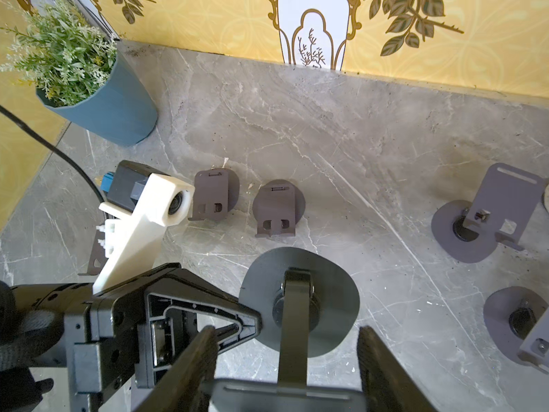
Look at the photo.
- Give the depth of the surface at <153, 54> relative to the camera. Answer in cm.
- 54.4 cm
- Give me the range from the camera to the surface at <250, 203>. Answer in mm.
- 396 mm
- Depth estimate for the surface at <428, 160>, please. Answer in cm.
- 37.0 cm
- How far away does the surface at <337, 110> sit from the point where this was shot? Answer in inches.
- 16.8 in
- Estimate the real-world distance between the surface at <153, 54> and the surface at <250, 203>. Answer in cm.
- 42.2 cm
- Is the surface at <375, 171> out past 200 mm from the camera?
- Yep
